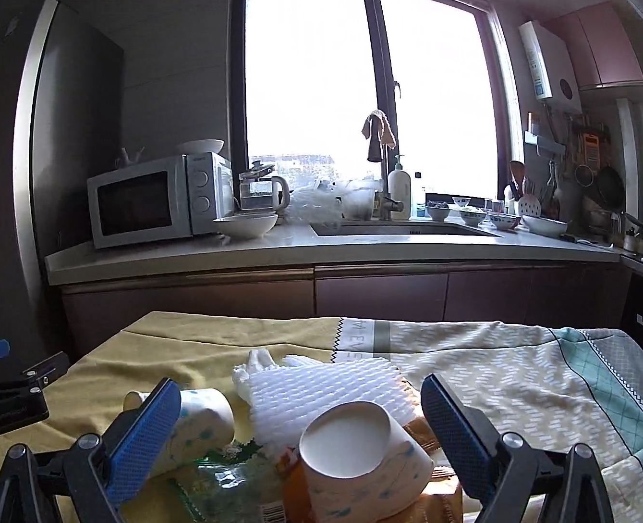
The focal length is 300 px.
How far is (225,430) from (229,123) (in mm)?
1199

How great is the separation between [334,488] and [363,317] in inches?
23.22

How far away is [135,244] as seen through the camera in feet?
2.666

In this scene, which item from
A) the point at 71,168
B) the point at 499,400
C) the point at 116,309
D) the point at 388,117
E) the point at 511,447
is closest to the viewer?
the point at 511,447

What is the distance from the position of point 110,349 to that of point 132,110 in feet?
3.762

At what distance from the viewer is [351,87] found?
1.222m

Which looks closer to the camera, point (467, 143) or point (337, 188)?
point (337, 188)

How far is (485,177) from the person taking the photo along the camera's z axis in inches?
55.40

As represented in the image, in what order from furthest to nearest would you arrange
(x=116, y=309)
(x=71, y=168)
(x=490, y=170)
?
(x=490, y=170) > (x=71, y=168) > (x=116, y=309)

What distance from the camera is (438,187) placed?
4.549 ft

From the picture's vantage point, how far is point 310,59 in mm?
1174

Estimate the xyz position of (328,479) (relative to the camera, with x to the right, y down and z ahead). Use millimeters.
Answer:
(5, 102, 112)

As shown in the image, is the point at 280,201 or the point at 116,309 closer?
the point at 116,309

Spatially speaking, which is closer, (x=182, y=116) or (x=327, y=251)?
(x=327, y=251)

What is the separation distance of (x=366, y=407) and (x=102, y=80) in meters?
1.386

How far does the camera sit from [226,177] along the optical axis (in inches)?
36.48

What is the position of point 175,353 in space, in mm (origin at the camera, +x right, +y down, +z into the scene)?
(-202, 123, 358)

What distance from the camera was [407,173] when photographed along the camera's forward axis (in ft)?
3.843

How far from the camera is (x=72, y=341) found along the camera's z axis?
0.627 metres

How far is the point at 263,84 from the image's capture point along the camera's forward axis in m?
1.183

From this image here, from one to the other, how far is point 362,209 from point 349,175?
0.248m

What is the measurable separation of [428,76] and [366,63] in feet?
1.099

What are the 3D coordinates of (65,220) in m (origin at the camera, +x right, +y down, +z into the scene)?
(-0.791, -0.163, 0.661)
